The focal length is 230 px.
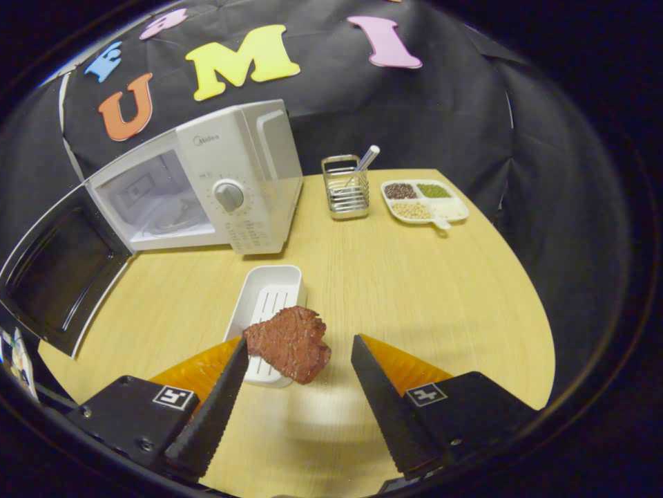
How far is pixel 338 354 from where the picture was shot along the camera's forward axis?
207 millimetres

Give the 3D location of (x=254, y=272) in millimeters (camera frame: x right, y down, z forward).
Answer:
(-96, 34, 265)

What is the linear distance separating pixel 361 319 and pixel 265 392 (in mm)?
139

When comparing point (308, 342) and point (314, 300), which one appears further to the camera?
point (314, 300)

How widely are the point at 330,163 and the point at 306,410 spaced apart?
0.682 metres

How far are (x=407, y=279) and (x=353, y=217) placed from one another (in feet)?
0.565

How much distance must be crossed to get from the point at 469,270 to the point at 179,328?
1.376ft

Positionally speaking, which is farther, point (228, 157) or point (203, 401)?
point (228, 157)

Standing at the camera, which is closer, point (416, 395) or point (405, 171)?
point (416, 395)

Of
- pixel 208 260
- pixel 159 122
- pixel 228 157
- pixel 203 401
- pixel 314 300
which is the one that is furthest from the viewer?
pixel 159 122

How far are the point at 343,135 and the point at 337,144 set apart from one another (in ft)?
0.135

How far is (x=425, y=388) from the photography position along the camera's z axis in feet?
0.235

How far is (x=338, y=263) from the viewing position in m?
0.313

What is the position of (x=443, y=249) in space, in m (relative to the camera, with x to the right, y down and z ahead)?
(0.173, -0.001, 0.308)

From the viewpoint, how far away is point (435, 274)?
27.6 cm

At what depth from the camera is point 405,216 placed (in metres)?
0.366

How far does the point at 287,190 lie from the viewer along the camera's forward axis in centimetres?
36.1

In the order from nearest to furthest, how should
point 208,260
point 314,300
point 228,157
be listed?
point 228,157, point 314,300, point 208,260

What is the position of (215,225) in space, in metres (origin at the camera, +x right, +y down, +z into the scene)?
(-0.163, -0.040, 0.284)

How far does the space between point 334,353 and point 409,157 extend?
0.665m

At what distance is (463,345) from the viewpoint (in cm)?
19.1

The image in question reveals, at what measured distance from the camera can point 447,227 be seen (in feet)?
1.063

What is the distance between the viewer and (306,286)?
0.287 meters
